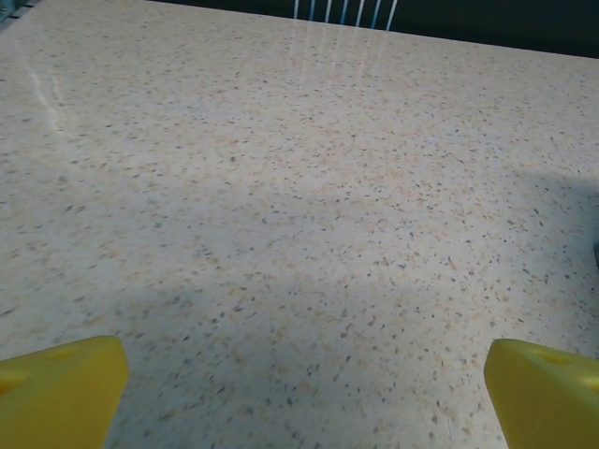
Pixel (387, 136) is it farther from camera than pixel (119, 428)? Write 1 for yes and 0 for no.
1
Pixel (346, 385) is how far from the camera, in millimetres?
about 162 millimetres
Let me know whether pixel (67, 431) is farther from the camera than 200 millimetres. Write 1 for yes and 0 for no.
0
